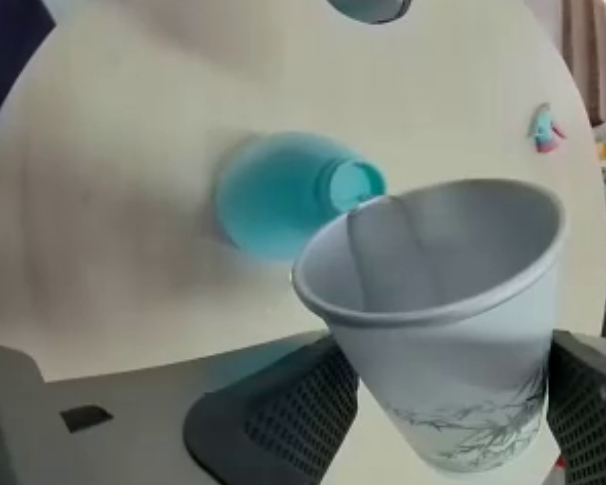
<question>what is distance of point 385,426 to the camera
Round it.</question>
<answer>31 cm</answer>
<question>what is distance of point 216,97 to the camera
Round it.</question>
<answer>23 cm</answer>
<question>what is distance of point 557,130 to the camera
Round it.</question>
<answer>36 cm</answer>
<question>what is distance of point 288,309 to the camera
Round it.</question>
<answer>26 cm</answer>
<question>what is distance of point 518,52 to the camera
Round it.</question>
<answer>33 cm</answer>
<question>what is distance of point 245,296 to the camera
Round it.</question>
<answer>25 cm</answer>
